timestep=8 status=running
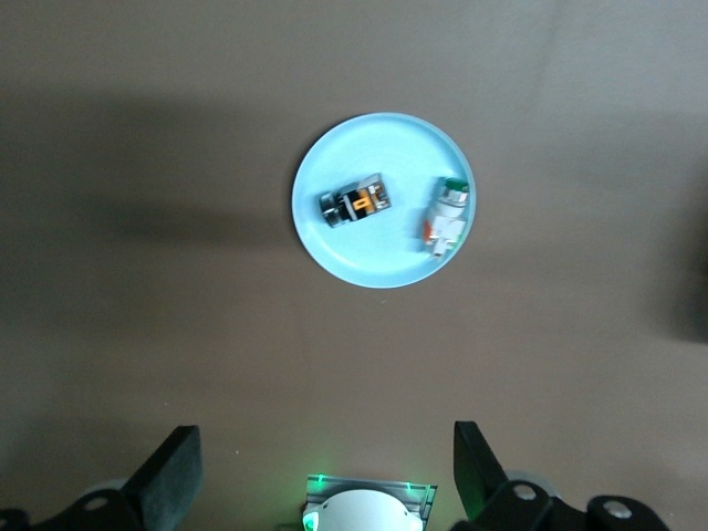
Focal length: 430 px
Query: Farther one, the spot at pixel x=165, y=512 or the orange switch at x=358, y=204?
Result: The orange switch at x=358, y=204
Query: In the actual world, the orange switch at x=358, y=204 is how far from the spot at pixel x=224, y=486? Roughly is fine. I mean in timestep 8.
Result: Around 51 cm
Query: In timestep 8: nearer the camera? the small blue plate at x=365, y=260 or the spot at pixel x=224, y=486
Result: The small blue plate at x=365, y=260
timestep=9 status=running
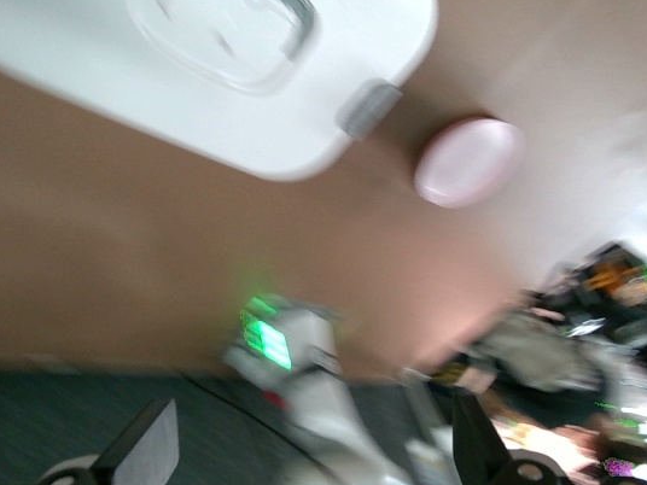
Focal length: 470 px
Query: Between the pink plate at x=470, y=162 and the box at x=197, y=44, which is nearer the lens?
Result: The box
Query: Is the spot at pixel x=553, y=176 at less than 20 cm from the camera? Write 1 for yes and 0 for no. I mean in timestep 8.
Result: 0
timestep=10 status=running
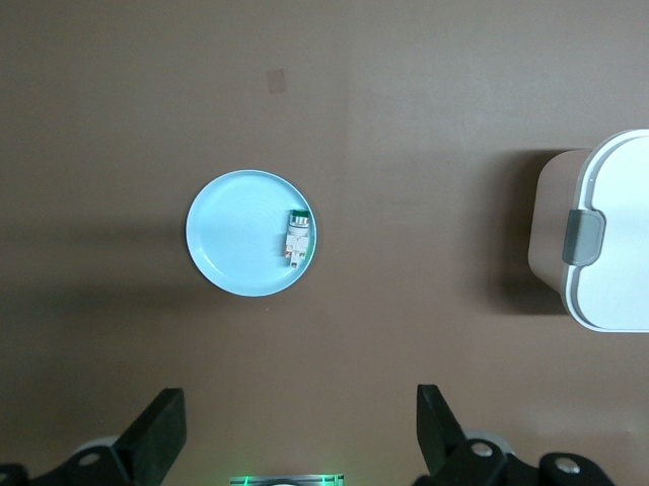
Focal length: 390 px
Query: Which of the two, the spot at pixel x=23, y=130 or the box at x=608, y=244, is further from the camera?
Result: The spot at pixel x=23, y=130
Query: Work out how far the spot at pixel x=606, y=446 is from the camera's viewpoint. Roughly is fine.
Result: Around 69 cm
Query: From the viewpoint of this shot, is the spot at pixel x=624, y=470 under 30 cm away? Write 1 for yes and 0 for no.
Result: 0
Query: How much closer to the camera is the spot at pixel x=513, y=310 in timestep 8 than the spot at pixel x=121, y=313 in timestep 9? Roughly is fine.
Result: 30 cm
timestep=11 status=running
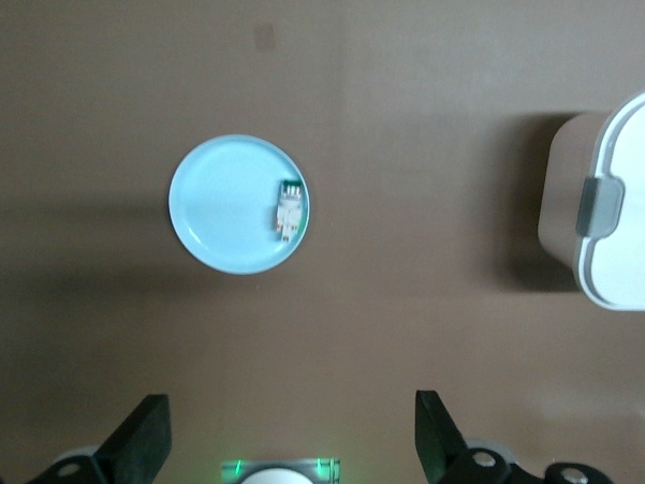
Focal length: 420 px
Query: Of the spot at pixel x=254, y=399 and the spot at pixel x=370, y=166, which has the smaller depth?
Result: The spot at pixel x=370, y=166
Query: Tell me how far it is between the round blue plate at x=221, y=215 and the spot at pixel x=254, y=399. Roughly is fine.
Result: Around 30 cm
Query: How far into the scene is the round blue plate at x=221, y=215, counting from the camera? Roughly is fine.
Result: Around 57 cm
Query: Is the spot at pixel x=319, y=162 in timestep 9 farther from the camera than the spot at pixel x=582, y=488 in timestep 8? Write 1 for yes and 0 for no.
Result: 0
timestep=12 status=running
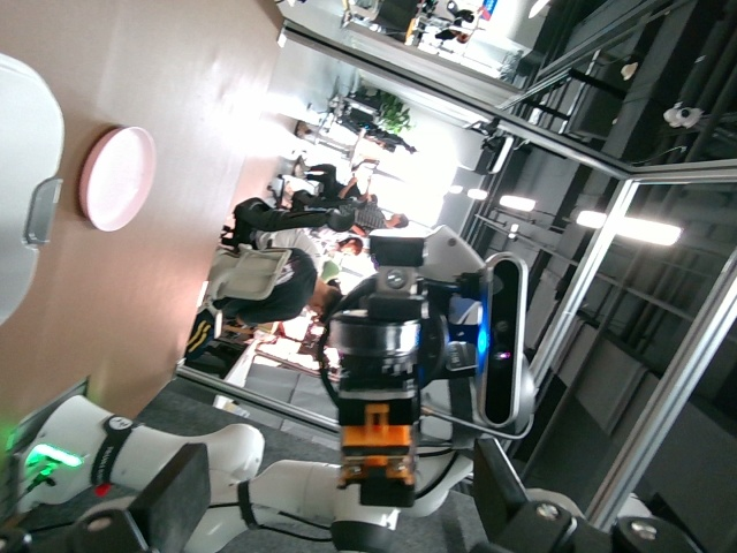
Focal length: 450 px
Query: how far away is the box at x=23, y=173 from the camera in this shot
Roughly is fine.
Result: Around 37 cm
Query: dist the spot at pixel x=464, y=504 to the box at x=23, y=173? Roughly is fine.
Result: Around 158 cm
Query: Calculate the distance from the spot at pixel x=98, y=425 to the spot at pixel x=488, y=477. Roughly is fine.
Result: Around 93 cm
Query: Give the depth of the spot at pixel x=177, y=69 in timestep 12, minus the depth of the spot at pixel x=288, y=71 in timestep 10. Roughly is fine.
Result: 32 cm
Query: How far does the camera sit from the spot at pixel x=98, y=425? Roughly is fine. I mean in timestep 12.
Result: Around 84 cm
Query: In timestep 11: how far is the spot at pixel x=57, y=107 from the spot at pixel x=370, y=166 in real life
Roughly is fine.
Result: Around 41 cm
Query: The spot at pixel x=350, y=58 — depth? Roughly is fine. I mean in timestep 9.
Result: Around 41 cm
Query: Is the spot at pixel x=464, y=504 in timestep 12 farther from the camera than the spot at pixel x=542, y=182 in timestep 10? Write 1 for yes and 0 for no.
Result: 1
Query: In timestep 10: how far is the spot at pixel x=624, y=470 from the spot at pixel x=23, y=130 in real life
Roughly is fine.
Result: Around 111 cm
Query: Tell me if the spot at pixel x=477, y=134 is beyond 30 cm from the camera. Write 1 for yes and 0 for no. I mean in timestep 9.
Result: 1
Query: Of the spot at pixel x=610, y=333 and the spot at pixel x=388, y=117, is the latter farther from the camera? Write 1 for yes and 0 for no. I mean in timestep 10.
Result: 0
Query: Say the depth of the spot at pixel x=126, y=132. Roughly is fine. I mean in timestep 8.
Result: Around 43 cm
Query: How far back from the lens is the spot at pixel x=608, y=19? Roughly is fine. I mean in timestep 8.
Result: Around 38 cm
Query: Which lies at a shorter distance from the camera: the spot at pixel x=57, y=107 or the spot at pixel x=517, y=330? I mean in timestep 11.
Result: The spot at pixel x=57, y=107
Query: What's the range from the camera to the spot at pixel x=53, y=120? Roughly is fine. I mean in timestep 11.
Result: Around 53 cm
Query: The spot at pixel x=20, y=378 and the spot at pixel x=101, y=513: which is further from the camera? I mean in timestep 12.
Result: The spot at pixel x=20, y=378
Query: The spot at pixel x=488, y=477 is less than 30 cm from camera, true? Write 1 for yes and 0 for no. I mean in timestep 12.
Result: 1
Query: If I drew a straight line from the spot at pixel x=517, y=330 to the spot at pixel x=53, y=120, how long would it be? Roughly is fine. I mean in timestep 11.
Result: Around 71 cm
